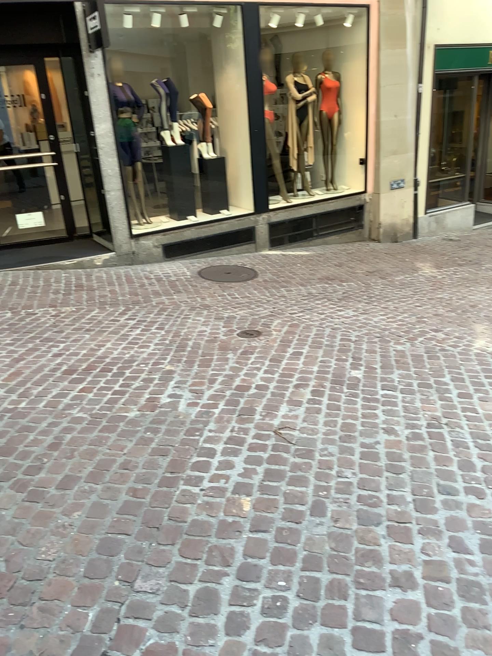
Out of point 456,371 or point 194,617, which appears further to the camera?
point 456,371

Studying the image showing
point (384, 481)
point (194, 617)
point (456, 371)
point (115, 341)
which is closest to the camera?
point (194, 617)

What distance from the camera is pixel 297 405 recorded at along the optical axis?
3.02 m

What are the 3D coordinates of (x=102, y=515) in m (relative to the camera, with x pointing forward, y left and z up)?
(2.17, 0.57, -0.75)

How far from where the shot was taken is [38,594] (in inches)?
72.5

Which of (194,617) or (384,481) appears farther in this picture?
(384,481)

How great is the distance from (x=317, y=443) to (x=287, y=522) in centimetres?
59

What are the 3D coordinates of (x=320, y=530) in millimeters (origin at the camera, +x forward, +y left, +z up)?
(2051, -276, -769)

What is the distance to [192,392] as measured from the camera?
3180 mm

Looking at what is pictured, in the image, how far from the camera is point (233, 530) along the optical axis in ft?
6.78

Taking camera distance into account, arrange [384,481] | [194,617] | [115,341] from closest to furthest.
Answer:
[194,617] < [384,481] < [115,341]

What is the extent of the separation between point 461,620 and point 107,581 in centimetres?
116

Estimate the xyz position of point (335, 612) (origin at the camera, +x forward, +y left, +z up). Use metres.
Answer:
(1.72, -0.28, -0.90)

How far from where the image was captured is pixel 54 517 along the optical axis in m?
2.15

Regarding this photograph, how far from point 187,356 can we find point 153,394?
2.08 ft

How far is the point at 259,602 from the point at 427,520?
754 millimetres

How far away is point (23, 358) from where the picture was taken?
3730mm

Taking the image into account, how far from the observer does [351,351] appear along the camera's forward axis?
12.5ft

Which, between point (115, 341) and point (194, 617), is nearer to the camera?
point (194, 617)

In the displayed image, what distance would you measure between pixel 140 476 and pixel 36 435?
0.68m

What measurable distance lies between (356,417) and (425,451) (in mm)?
421

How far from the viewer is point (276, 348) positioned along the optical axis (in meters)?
3.88

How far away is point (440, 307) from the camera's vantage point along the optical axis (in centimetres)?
487
